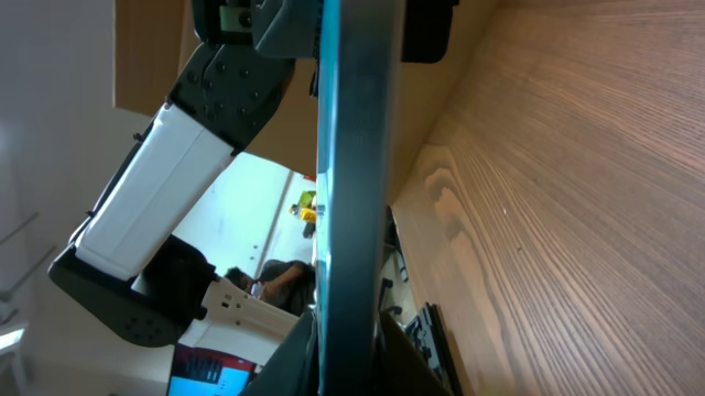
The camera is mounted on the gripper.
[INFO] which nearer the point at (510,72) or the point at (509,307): The point at (509,307)
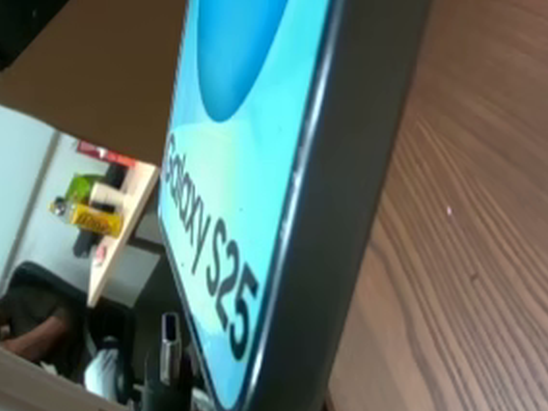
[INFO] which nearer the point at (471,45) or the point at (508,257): The point at (508,257)
